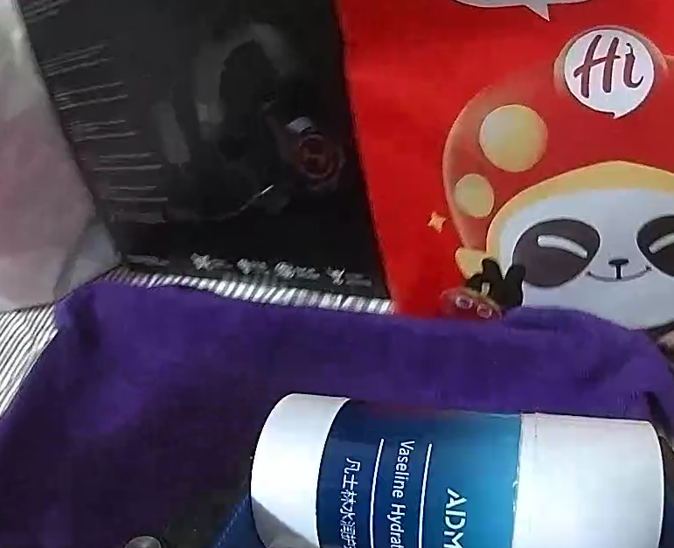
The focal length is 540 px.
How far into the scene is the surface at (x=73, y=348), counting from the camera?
About 30.6 cm.
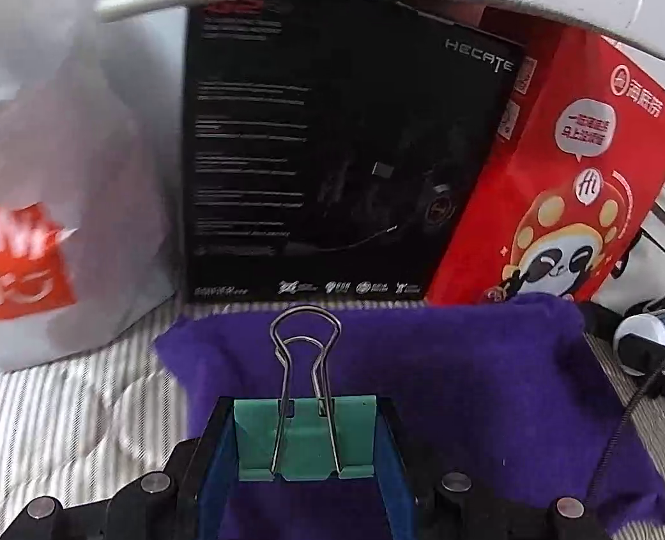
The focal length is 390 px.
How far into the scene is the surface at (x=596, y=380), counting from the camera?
About 28.6 cm.
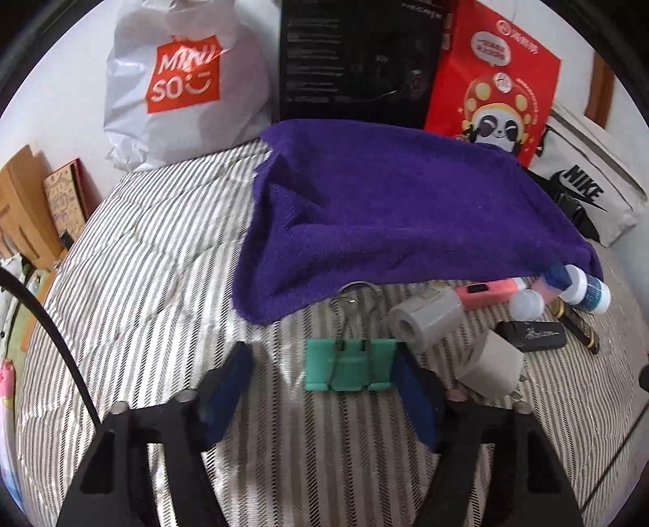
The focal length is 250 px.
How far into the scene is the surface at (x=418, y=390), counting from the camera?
About 7.8 cm.
